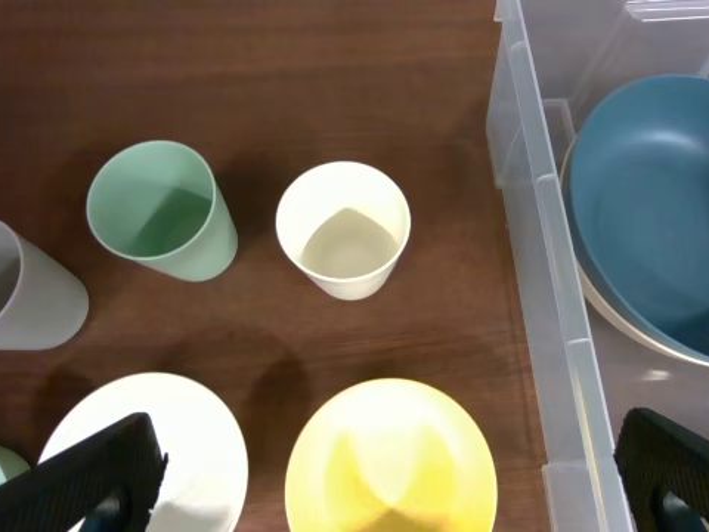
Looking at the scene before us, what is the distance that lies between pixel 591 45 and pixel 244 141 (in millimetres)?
273

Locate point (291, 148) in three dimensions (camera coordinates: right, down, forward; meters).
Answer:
(-0.050, -0.095, 0.395)

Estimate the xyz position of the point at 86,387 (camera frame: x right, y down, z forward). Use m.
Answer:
(-0.183, 0.084, 0.344)

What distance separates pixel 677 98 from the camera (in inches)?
12.64

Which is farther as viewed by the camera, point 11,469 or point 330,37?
point 330,37

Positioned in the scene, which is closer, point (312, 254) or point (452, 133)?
point (312, 254)

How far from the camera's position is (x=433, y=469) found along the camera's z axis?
307 mm

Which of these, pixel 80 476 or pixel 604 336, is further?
pixel 604 336

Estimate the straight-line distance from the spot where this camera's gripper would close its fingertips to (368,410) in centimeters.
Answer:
22.0

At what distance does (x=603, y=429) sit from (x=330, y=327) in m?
0.20

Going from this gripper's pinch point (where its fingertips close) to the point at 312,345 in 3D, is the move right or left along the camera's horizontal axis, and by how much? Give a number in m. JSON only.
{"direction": "left", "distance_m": 0.036}

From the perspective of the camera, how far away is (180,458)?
0.32 metres

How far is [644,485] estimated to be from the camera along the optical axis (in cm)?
8.2

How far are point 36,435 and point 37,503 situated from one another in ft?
1.08

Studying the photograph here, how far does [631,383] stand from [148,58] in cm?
47.0

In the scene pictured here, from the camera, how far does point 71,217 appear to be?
0.39 m

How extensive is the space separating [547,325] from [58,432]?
0.959 ft

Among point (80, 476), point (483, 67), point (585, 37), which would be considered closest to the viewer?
point (80, 476)

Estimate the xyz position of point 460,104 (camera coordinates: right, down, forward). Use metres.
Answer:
(0.090, -0.137, 0.400)

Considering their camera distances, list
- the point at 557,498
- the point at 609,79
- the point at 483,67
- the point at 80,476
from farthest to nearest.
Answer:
the point at 483,67, the point at 609,79, the point at 557,498, the point at 80,476

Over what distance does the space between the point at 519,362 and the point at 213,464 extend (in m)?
0.21

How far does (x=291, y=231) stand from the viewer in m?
0.30

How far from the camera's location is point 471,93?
40.2 centimetres

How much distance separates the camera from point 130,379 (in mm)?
296

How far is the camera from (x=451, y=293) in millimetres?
348

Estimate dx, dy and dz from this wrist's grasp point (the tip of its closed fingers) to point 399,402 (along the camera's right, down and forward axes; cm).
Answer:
(2.2, 5.2, 20.6)

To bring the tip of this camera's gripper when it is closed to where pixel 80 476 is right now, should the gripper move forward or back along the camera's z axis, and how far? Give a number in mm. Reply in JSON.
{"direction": "back", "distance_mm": 20}
